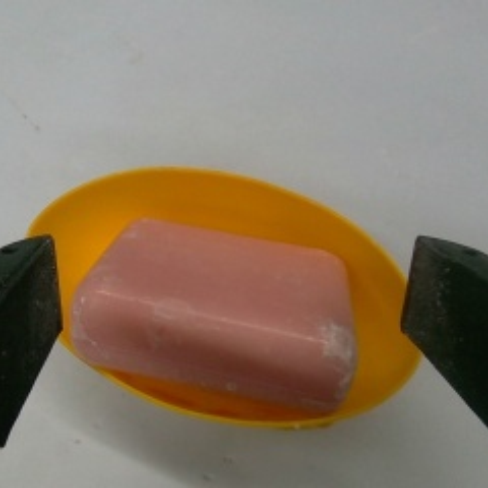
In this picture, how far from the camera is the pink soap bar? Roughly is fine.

About 5 in.

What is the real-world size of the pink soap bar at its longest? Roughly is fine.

About 3 in.

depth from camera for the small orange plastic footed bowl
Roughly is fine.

About 6 in.

